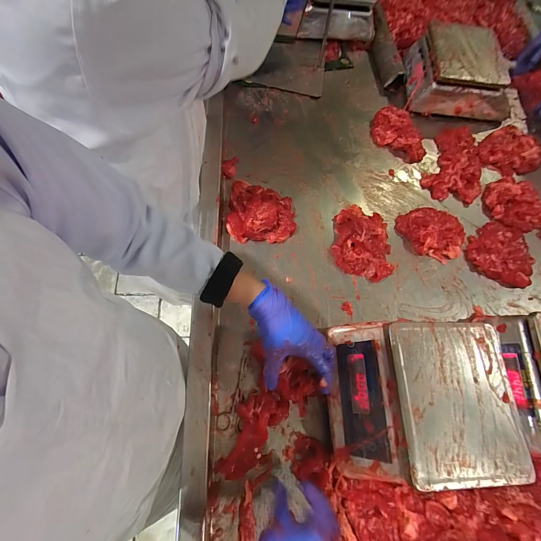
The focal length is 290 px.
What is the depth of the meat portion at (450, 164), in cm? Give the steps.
Edges: (465, 126), (465, 205)
Actual size ≈ 20.3 cm
Apparent size = 205 − 126 = 79 px
Depth = focal length × actual size / apparent size = 290 × 20.3 / 79 = 74.5 cm
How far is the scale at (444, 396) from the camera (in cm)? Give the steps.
Edges: (327, 405), (516, 407)
Actual size ≈ 28.9 cm
Apparent size = √((516 − 327)² + (407 − 405)²) = 189 px
Depth = focal length × actual size / apparent size = 290 × 28.9 / 189 = 44.3 cm
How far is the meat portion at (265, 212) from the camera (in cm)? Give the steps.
Edges: (225, 225), (296, 225)
Actual size ≈ 15.4 cm
Apparent size = 296 − 225 = 71 px
Depth = focal length × actual size / apparent size = 290 × 15.4 / 71 = 62.9 cm
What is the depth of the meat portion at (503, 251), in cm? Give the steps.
Edges: (465, 258), (533, 258)
Actual size ≈ 15.4 cm
Apparent size = 533 − 465 = 68 px
Depth = focal length × actual size / apparent size = 290 × 15.4 / 68 = 65.7 cm
